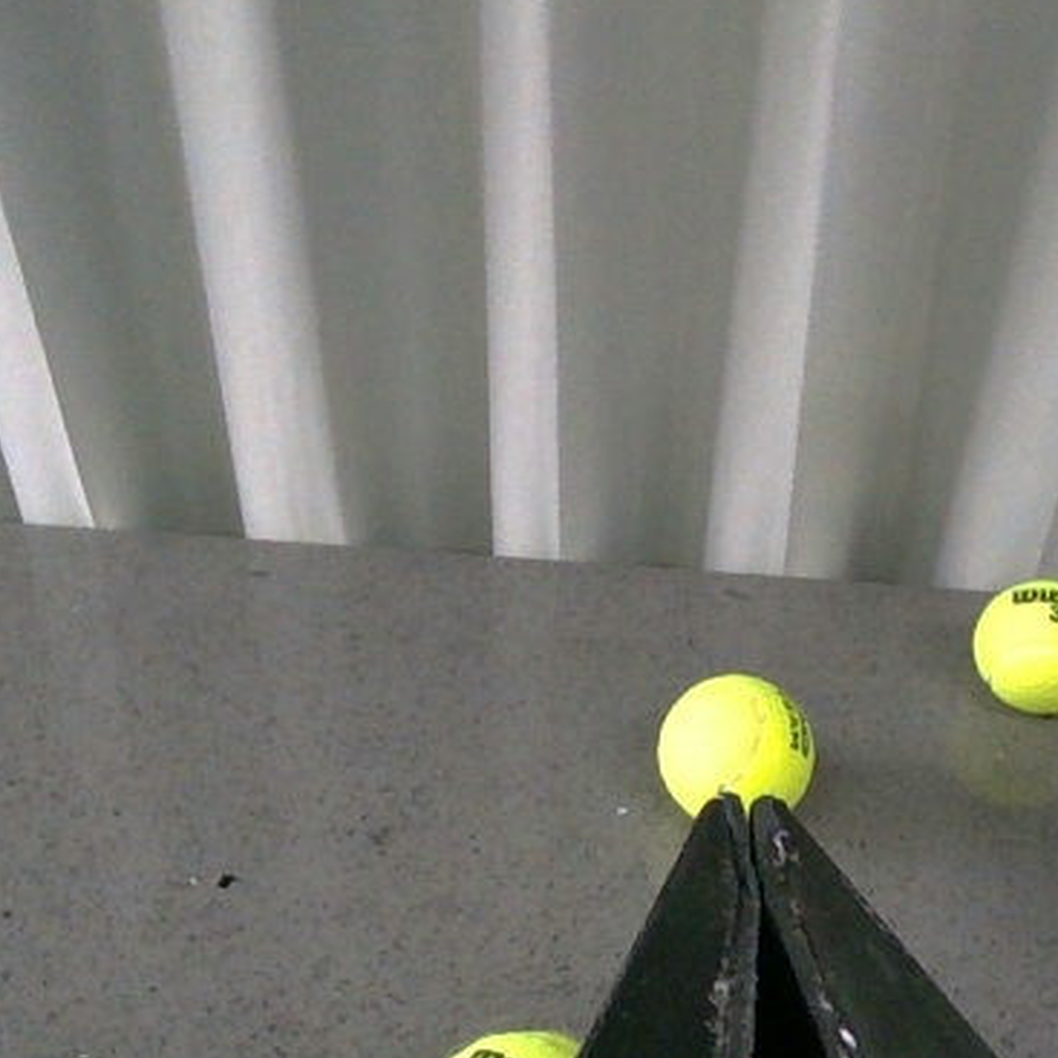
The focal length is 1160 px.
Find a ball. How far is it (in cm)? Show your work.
Location: (1042, 629)
Edge pixels: (1045, 580), (1045, 713)
Size in pixels = 713 - 580 = 133 px
Real size ≈ 6.7 cm
Depth = focal length * real size / size in pixels = 1160 * 6.7 / 133 = 58.4 cm
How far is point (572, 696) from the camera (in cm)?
58.8
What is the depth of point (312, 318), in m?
0.63
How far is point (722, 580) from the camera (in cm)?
70.3
